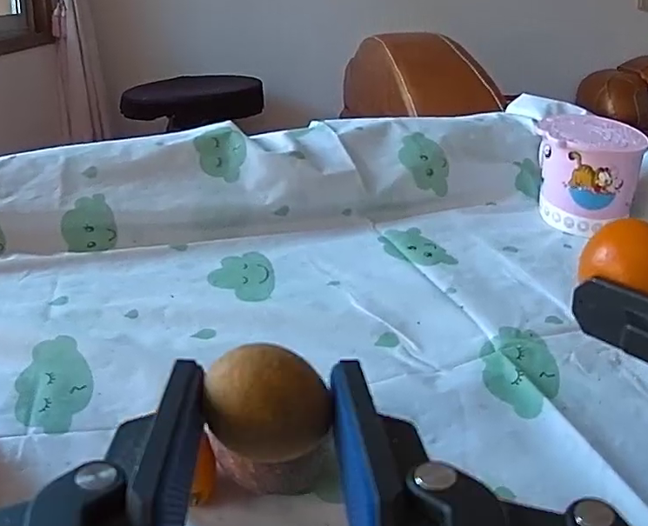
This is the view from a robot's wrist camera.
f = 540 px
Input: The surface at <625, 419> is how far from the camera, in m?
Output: 0.224 m
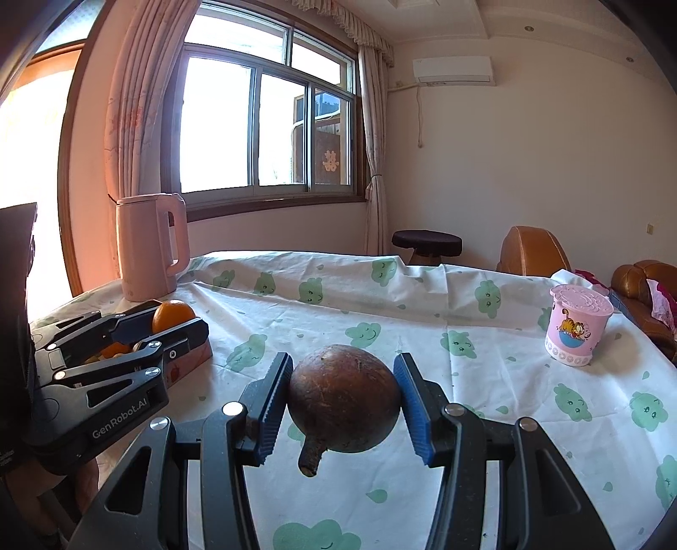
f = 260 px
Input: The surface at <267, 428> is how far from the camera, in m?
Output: 0.074 m
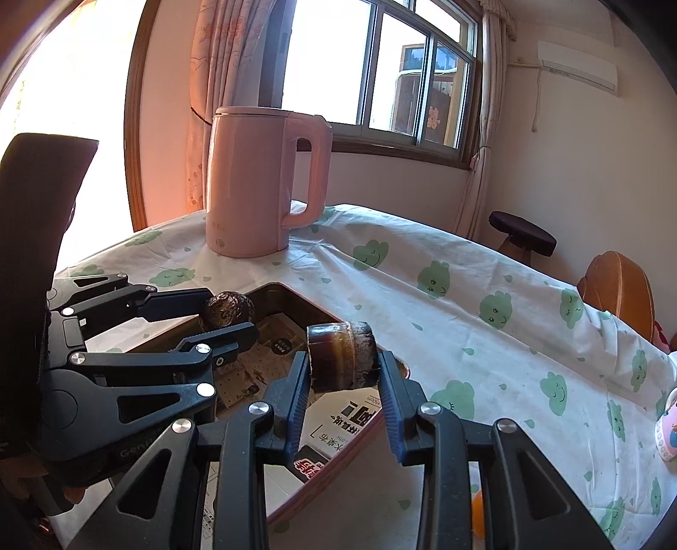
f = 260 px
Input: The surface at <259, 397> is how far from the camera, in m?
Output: 0.182 m
